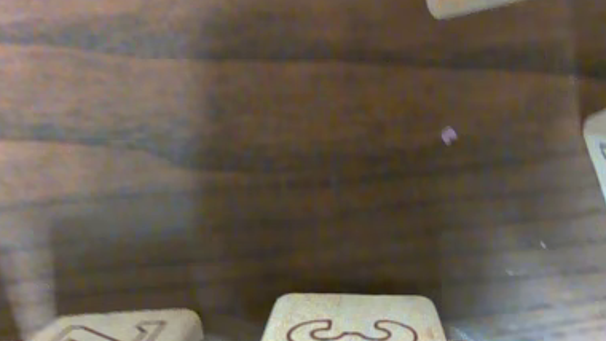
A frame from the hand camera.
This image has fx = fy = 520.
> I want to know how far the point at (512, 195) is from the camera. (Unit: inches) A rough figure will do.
roughly 4 inches
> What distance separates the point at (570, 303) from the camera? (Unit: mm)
roughly 98 millimetres
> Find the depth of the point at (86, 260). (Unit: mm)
roughly 104 millimetres
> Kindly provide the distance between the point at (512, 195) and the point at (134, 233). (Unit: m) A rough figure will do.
roughly 0.07 metres
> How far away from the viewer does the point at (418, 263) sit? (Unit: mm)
roughly 99 millimetres
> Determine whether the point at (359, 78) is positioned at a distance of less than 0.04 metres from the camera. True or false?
false
